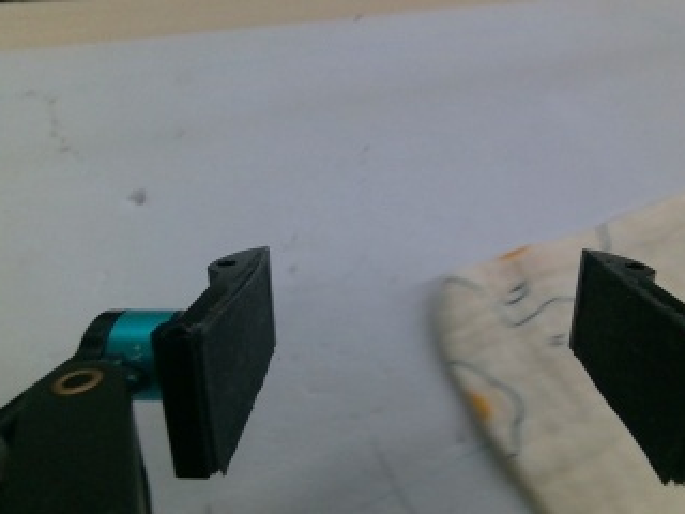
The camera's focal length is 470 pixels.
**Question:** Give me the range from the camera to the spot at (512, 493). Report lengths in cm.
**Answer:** 11.8

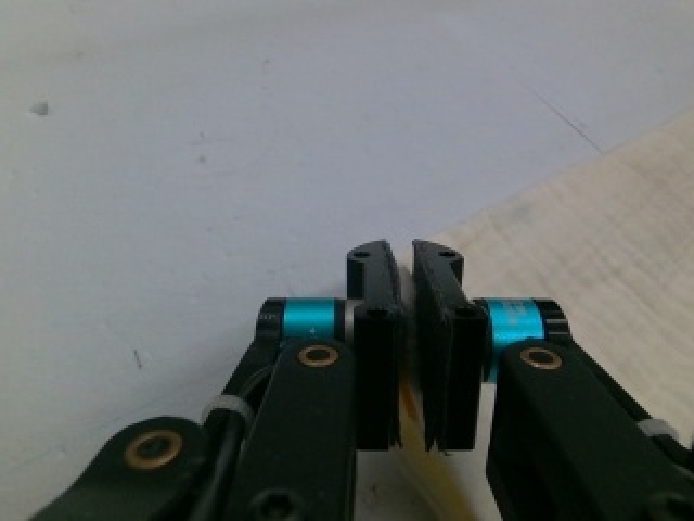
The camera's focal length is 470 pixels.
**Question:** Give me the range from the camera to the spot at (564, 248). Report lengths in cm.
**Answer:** 16.0

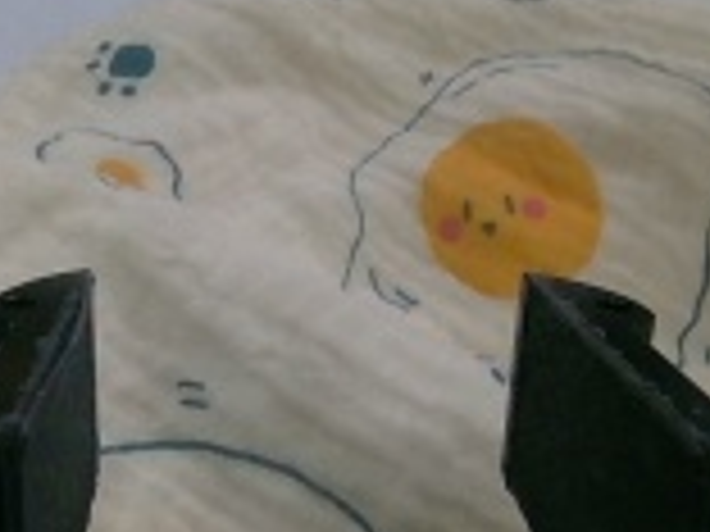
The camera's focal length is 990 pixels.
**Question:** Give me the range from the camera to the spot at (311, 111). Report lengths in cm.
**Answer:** 21.1

